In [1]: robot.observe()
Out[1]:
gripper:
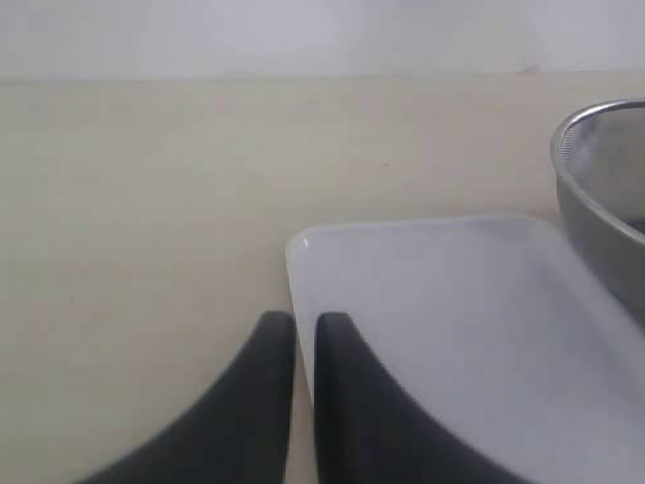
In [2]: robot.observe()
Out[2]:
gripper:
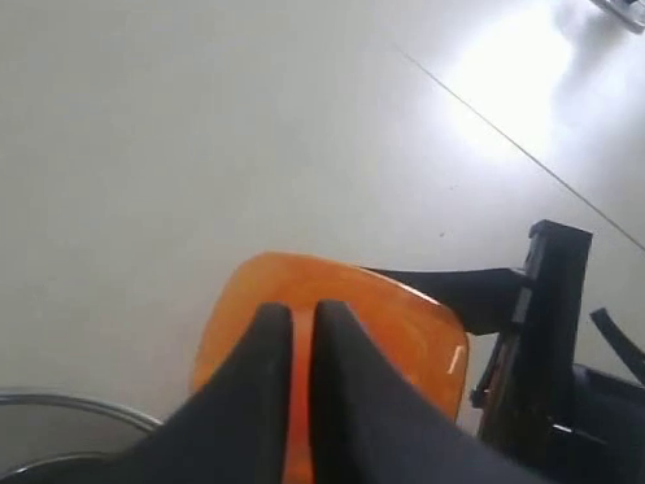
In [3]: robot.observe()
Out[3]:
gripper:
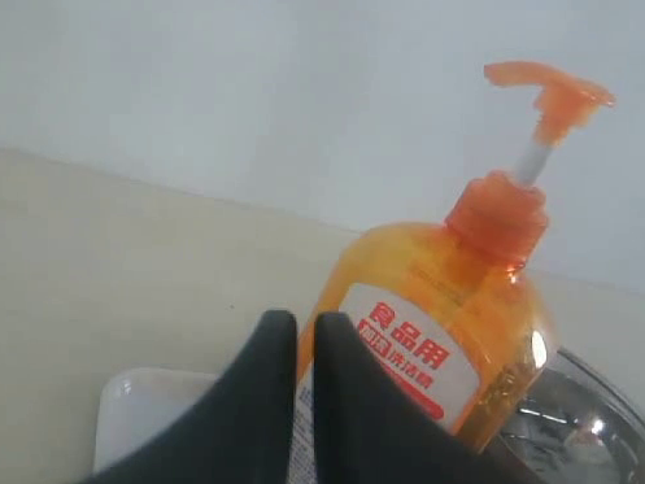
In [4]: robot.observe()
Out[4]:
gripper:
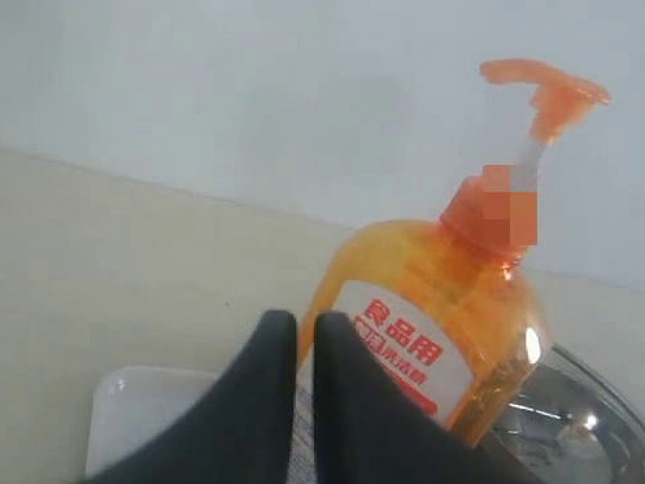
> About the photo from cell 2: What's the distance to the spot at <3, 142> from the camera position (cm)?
about 42.7 cm
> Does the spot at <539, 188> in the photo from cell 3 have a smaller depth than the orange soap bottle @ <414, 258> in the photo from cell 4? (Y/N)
N
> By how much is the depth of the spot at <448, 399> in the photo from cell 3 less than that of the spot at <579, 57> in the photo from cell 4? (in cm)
42.5 cm
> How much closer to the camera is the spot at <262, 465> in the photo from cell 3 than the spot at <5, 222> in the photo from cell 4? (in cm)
47.1 cm
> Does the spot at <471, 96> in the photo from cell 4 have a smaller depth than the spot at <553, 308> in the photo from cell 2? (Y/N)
N
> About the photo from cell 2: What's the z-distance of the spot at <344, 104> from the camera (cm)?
about 61.0 cm
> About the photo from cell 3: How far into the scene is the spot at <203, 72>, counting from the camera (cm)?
about 61.3 cm
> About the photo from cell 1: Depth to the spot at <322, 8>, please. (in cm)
about 63.5 cm
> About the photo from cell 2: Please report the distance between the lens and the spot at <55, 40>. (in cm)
about 49.7 cm
